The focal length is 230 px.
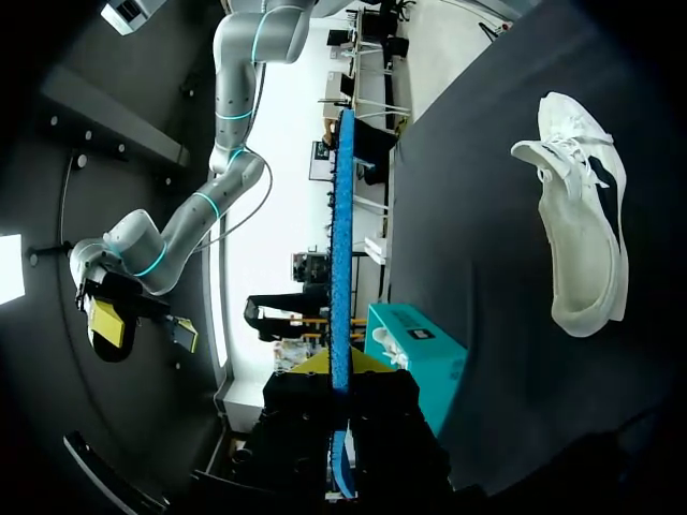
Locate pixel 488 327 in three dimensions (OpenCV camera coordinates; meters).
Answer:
(0.273, 0.120, 0.344)

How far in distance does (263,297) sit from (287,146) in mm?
2229

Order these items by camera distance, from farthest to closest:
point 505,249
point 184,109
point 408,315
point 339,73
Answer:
point 339,73 > point 184,109 > point 408,315 > point 505,249

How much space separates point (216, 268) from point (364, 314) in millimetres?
2282

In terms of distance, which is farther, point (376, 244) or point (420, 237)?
point (376, 244)

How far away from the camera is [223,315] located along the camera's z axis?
127.81 inches

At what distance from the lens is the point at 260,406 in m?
2.79

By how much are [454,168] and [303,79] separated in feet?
12.67

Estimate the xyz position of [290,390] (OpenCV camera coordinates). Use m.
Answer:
(-0.016, 0.041, 0.063)

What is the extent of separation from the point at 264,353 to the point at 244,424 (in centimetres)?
136.3

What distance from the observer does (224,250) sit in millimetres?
3130

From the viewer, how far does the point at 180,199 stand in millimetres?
2537

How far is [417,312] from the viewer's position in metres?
0.65

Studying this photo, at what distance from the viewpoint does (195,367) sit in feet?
9.31

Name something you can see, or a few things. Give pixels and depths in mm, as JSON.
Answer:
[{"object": "insole", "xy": [341, 246], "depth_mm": 62}]

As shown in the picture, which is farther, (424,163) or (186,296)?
(186,296)

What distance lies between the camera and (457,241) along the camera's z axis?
473mm

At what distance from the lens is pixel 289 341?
3359 millimetres
